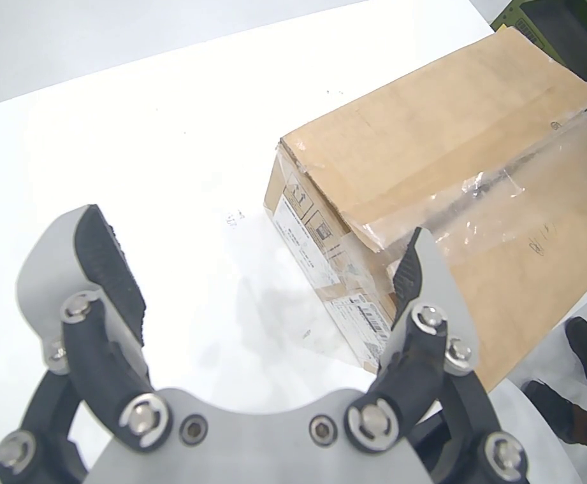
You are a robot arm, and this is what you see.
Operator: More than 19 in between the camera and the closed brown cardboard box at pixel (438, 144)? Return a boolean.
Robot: False
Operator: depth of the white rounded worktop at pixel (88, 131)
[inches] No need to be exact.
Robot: 14 in.
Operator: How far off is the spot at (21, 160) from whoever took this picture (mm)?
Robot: 341 mm.
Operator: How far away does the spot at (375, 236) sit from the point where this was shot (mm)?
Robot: 224 mm.
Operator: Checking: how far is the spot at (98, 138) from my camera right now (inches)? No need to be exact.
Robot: 14 in.
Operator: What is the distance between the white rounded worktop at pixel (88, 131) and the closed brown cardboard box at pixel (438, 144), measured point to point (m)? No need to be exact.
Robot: 0.42 m.
